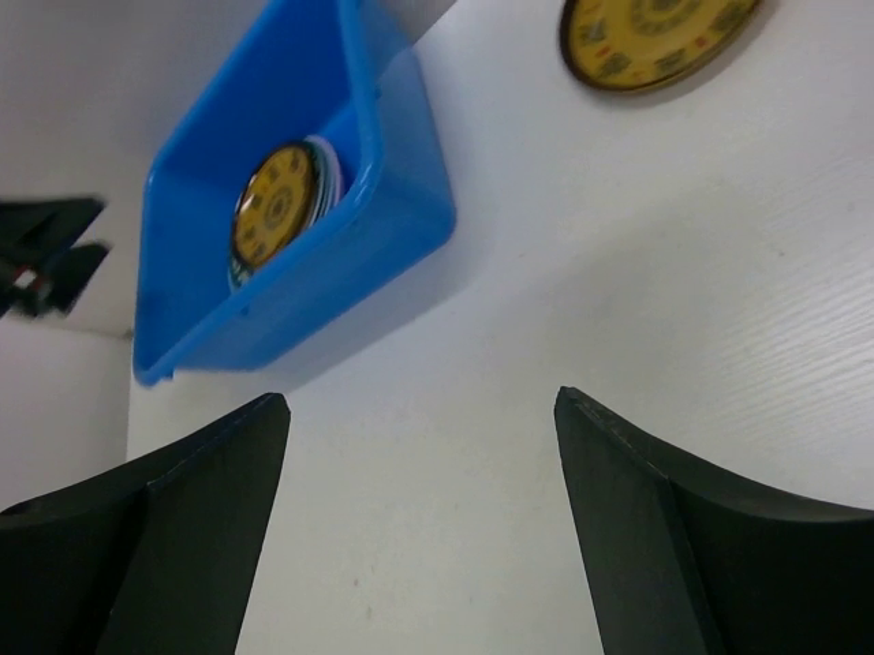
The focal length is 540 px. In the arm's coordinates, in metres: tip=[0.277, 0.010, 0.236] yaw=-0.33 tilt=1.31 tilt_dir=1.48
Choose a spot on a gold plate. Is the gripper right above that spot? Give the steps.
Gold plate: at (620, 44)
Where the gripper would land: (691, 458)
Error right in the image ≈ 0.008 m (measured in the arm's xy plane; from this camera angle, the point appears left of the landing spot)
Error up in the image ≈ 0.280 m
Image right, in the arm's axes = (cos(yaw), sin(yaw)) = (cos(-0.33), sin(-0.33)) = (0.946, -0.324)
Image up, in the arm's axes = (-sin(yaw), cos(yaw)) = (0.324, 0.946)
Move = error right × image right + error up × image up = 0.008 × (0.946, -0.324) + 0.280 × (0.324, 0.946) = (0.098, 0.262) m
New position = tip + move = (0.277, 0.010) + (0.098, 0.262) = (0.375, 0.272) m
Distance to move = √(0.098² + 0.262²) = 0.280 m
Lined up (within 0.02 m)? 0.280 ≥ 0.02, so no
